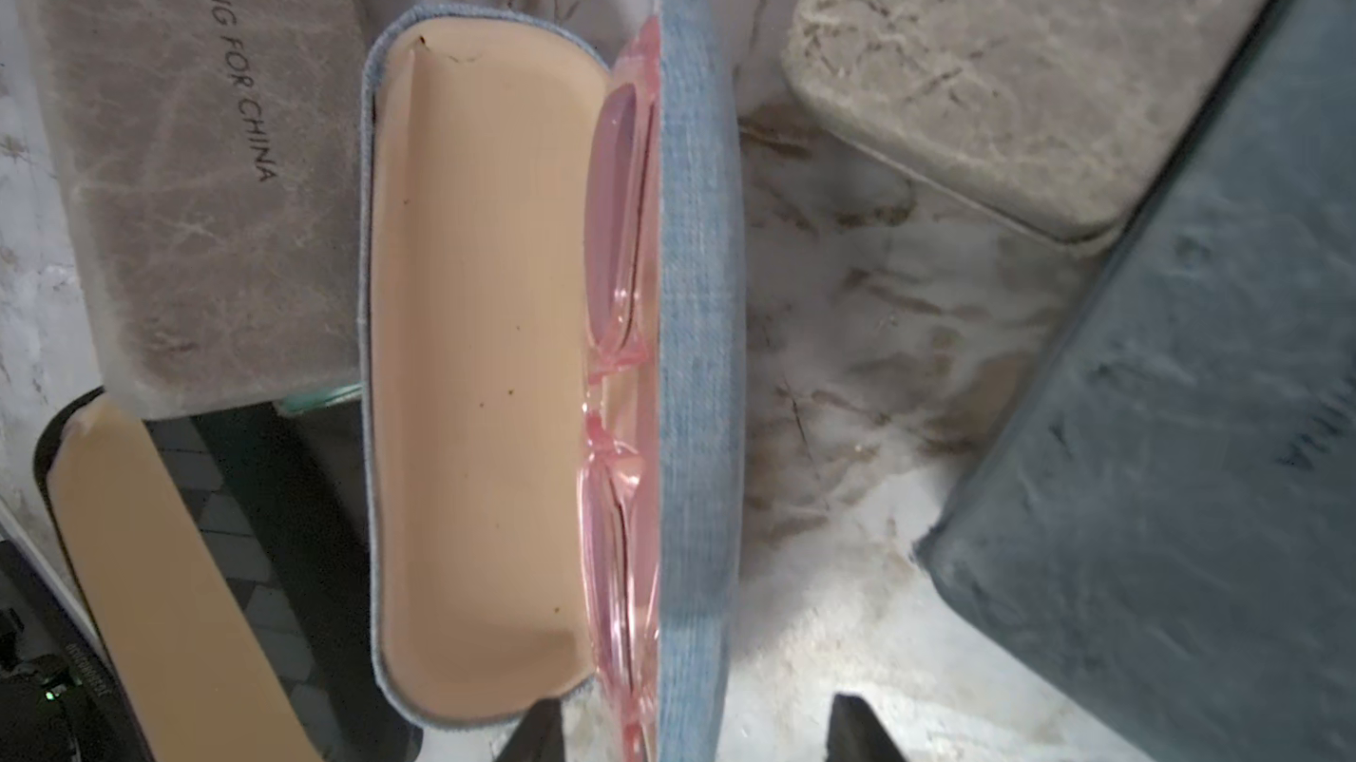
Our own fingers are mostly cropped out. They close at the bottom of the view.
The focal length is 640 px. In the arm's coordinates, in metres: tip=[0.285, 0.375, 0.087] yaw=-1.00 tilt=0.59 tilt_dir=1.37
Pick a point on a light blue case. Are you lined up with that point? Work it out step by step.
Light blue case: at (697, 140)
Spot straight below the gripper: (825, 575)
Offset right in the image ≈ -0.008 m
Offset up in the image ≈ 0.085 m
Image right, in the arm's axes = (cos(yaw), sin(yaw)) = (cos(-1.00), sin(-1.00)) = (0.540, -0.841)
Image up, in the arm's axes = (-sin(yaw), cos(yaw)) = (0.841, 0.540)
Move = offset right × image right + offset up × image up = -0.008 × (0.540, -0.841) + 0.085 × (0.841, 0.540) = (0.067, 0.053) m
New position = tip + move = (0.285, 0.375) + (0.067, 0.053) = (0.352, 0.428) m
Distance to move = √(0.067² + 0.053²) = 0.085 m
Lined up (within 0.02 m)? 0.085 ≥ 0.02, so no
